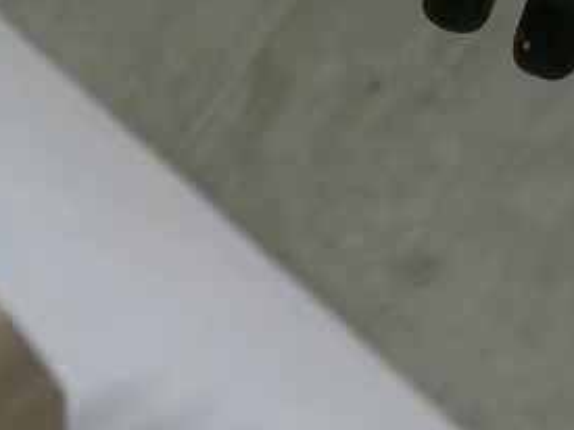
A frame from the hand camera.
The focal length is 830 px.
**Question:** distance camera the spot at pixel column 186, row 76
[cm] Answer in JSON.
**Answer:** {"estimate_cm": 67.4}

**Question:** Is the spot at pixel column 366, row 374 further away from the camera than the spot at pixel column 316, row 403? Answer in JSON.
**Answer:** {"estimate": true}

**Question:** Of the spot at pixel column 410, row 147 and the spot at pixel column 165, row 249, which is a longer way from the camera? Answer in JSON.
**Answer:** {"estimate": "spot at pixel column 410, row 147"}

